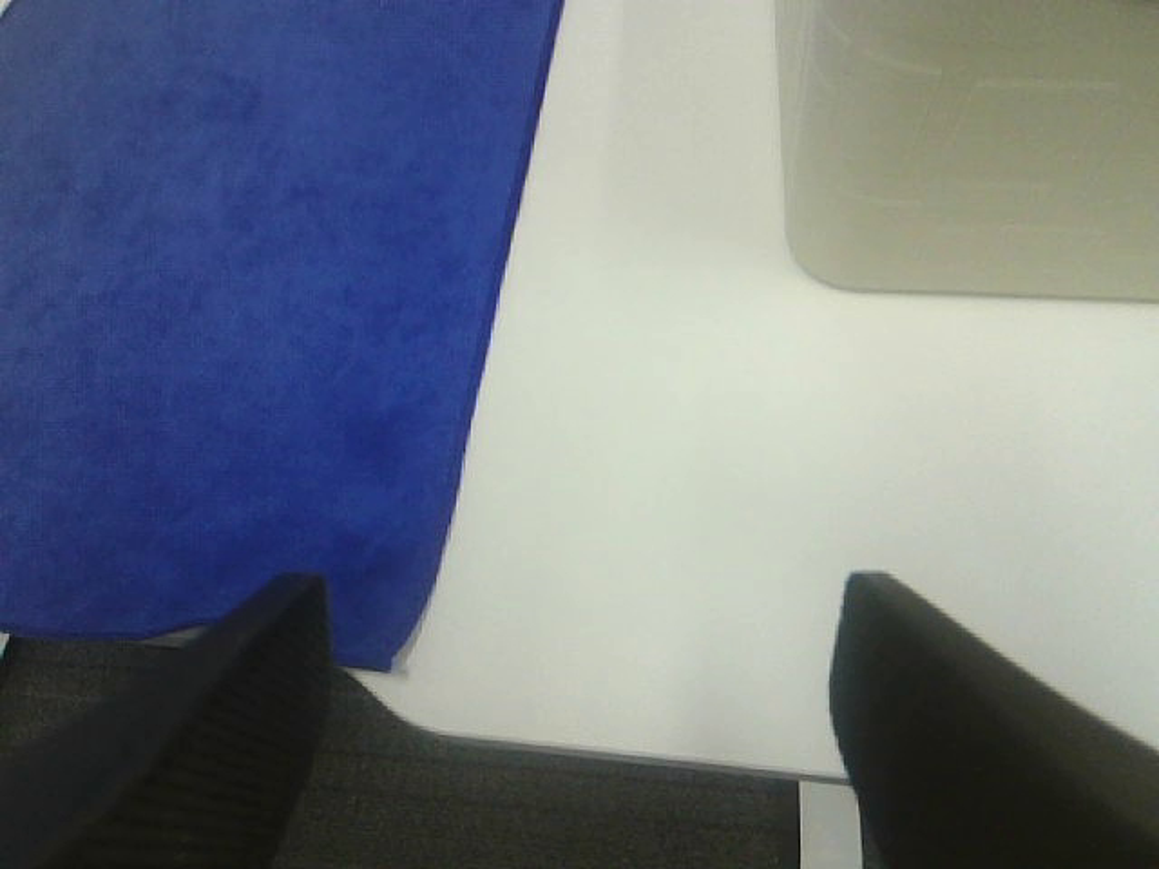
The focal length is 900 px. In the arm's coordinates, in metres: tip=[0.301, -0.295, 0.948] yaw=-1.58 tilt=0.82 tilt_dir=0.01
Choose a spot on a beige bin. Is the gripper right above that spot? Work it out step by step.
Beige bin: at (971, 140)
Spot straight below the gripper: (573, 768)
Offset right in the image ≈ 0.140 m
Offset up in the image ≈ 0.201 m
Image right, in the arm's axes = (cos(yaw), sin(yaw)) = (cos(-1.58), sin(-1.58)) = (-0.009, -1.000)
Image up, in the arm's axes = (-sin(yaw), cos(yaw)) = (1.000, -0.009)
Move = offset right · image right + offset up · image up = 0.140 · (-0.009, -1.000) + 0.201 · (1.000, -0.009) = (0.200, -0.142) m
New position = tip + move = (0.301, -0.295) + (0.200, -0.142) = (0.501, -0.437) m
Distance to move = √(0.200² + (-0.142)²) = 0.245 m
Lined up (within 0.02 m)? 0.245 ≥ 0.02, so no
